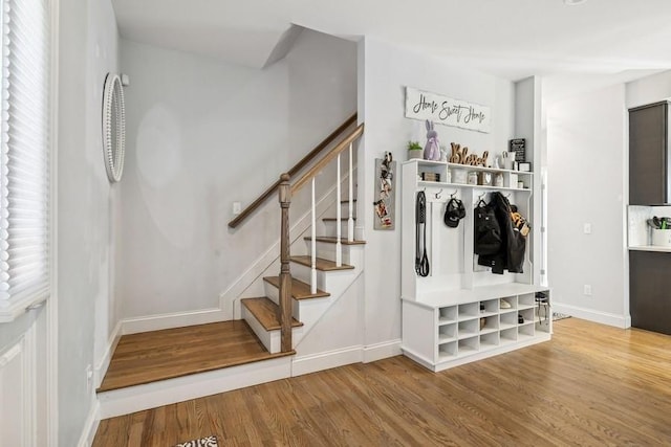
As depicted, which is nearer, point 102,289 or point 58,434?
point 58,434

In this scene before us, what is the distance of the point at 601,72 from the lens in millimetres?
3582

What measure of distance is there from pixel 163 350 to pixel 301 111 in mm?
2624

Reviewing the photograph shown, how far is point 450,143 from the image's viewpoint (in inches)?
131

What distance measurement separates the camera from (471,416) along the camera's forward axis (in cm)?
208

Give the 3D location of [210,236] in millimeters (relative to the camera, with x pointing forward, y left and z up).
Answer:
(3326, 1221, -123)

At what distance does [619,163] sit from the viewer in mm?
3828

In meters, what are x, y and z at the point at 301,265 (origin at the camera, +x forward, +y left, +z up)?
(3.12, 0.31, -0.38)

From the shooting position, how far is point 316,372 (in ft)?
8.64

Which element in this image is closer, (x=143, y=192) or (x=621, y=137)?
(x=143, y=192)

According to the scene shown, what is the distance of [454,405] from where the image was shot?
2.20m

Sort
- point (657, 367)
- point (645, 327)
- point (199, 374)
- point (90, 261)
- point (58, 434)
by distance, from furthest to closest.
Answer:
1. point (645, 327)
2. point (657, 367)
3. point (199, 374)
4. point (90, 261)
5. point (58, 434)

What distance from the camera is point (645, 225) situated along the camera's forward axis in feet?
12.9

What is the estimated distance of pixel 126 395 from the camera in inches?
82.3

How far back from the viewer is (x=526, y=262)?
3.65 meters

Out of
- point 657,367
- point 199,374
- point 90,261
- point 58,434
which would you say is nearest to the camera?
point 58,434

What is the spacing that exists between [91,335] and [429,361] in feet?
7.56

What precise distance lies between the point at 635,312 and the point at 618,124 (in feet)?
6.94

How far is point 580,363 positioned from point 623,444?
3.73ft

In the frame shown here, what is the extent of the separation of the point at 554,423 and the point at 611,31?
2994 millimetres

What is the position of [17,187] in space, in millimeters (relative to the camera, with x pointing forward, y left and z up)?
(1012, 944, 106)

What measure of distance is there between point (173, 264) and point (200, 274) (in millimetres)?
263

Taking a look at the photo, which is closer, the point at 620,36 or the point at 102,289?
the point at 102,289
